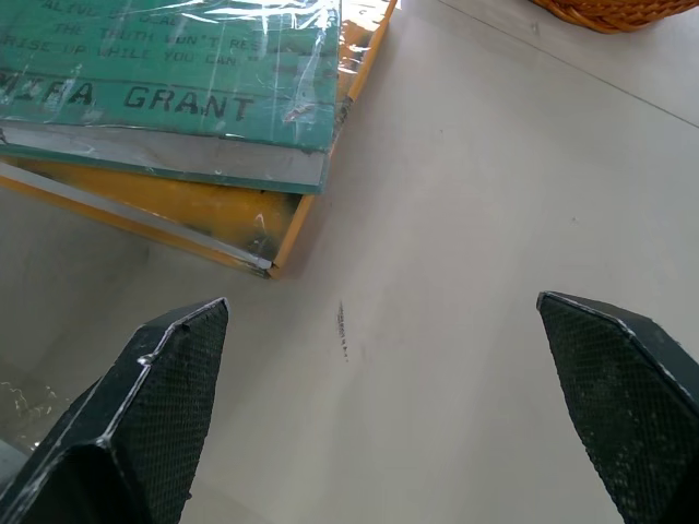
which nearer the yellow book at (x=187, y=213) vs the spot at (x=577, y=28):
The yellow book at (x=187, y=213)
the spot at (x=101, y=407)-to-spot at (x=441, y=40) depth gap:
23 cm
the spot at (x=577, y=28) distance from the yellow book at (x=187, y=213):
33 cm
farther one between the spot at (x=34, y=73) and the spot at (x=371, y=158):
The spot at (x=371, y=158)
the spot at (x=417, y=117) observed depth:
25 cm
camera range to the spot at (x=506, y=88):
28 cm
direct distance the spot at (x=441, y=40)–the spot at (x=101, y=407):
31 cm
